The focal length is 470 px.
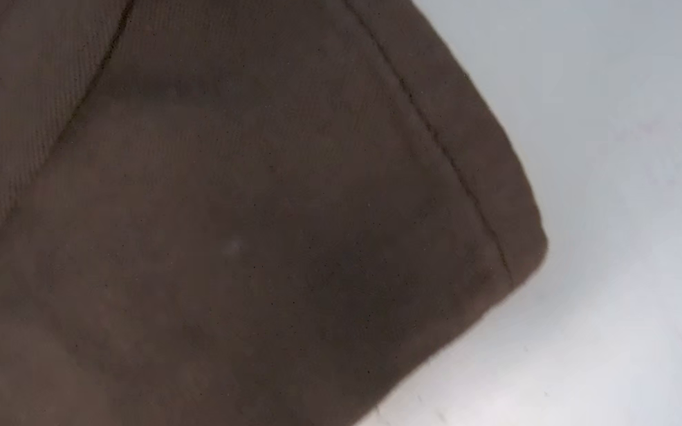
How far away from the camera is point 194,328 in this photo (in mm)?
131

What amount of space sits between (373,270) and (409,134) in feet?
0.115

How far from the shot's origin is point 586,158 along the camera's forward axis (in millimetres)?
131

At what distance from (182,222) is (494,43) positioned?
98 millimetres

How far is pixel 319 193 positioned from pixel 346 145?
0.014 metres

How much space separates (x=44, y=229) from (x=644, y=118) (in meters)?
0.169

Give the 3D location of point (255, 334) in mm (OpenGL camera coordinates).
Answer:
(-24, -33, -129)

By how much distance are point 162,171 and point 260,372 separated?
5.9 cm

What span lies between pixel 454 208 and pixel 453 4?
2.10 inches

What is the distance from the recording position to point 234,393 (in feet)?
0.421

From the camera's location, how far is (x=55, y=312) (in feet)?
0.441

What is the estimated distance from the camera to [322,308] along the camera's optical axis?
129 millimetres

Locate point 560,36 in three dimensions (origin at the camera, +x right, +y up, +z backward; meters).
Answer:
(0.060, 0.043, -0.136)

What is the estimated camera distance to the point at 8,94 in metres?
0.141

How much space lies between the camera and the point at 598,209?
5.08 inches

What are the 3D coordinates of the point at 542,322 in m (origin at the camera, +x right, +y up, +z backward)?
(0.057, -0.029, -0.127)

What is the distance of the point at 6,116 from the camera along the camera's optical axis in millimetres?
140

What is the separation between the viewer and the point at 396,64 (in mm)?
133
